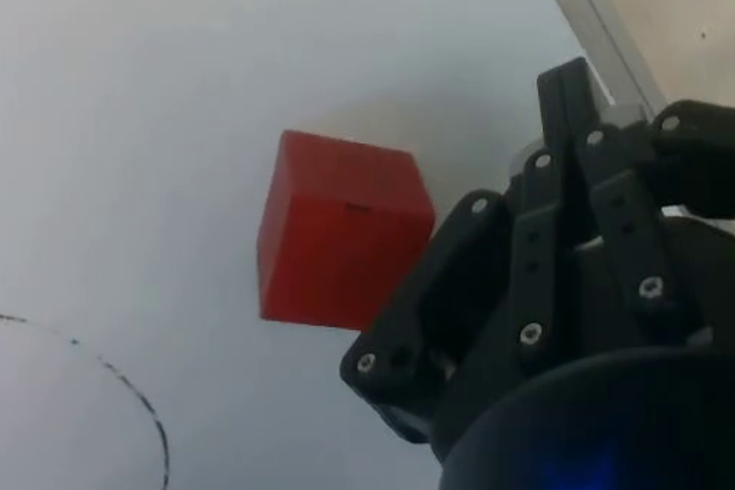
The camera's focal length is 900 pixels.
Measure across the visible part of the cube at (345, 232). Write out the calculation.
True size ~ 6.7 cm
Edge pixels: (328, 324), (362, 144)
Size in the image = sqrt((362 - 328)**2 + (324 - 144)**2) = 183 px
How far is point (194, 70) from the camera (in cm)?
30.6
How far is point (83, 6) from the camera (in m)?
0.288
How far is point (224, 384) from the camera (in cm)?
37.5
